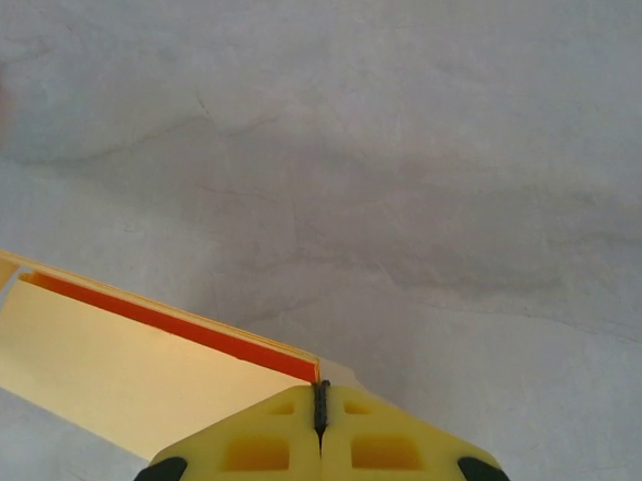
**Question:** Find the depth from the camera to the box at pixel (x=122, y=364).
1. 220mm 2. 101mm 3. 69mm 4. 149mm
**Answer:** 4.

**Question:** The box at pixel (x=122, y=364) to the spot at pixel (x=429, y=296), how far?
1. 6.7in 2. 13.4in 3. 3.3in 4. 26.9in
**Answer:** 1.

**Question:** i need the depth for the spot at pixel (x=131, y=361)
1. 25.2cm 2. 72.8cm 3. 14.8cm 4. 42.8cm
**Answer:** 3.

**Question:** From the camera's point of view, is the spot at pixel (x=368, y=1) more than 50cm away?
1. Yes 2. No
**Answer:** 2.

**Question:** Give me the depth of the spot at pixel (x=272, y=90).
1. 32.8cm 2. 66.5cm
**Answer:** 1.

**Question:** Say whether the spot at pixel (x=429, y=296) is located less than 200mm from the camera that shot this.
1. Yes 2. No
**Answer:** 2.

